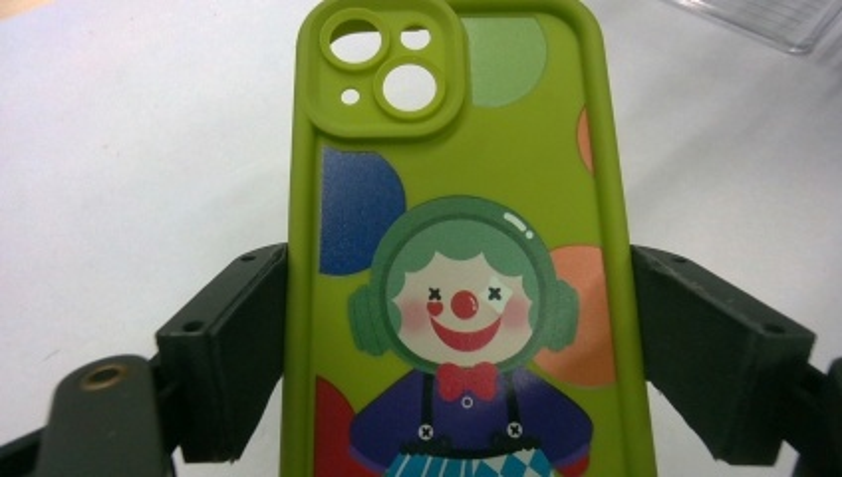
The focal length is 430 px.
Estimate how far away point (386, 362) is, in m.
0.081
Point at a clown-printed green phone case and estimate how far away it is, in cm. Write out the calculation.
Position in the image: (465, 372)
Endpoints: (290, 238), (626, 238)
Span in the image = 626 − 290 = 336 px
Physical span ≈ 6.6 cm
Distance = focal length × physical span / span in the image = 430 × 6.6 / 336 = 8.4 cm
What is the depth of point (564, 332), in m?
0.082
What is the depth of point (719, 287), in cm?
7.1
